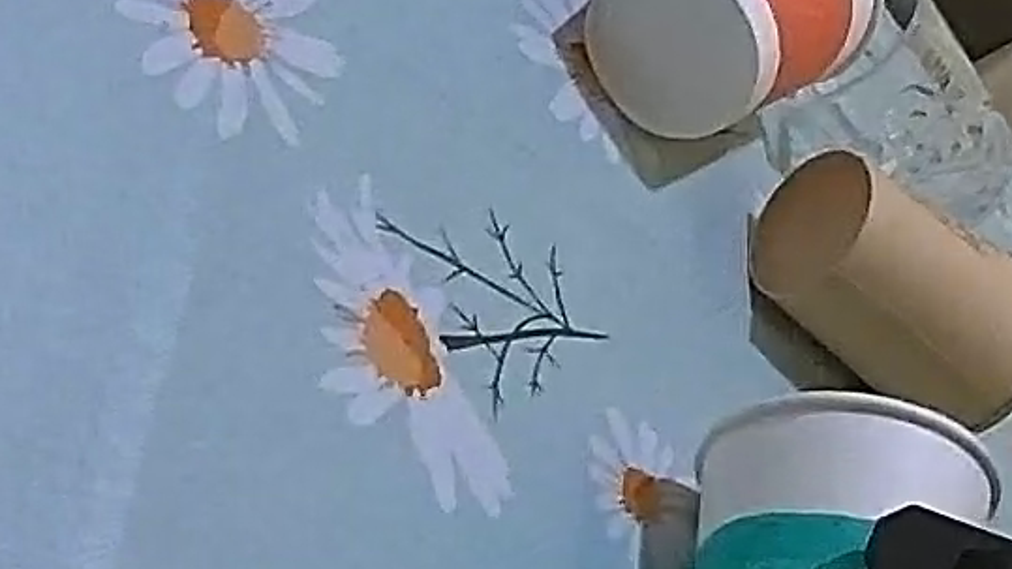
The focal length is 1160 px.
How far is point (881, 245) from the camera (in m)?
0.32
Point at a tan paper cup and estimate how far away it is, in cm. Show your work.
Position in the image: (939, 314)
Edges: (851, 368), (945, 219)
Apparent size = √((945 − 851)² + (368 − 219)²) = 176 px
Real size ≈ 5.4 cm
Distance = focal length × real size / apparent size = 1160 × 5.4 / 176 = 35.6 cm
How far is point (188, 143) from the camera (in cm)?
21.5
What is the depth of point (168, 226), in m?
0.20
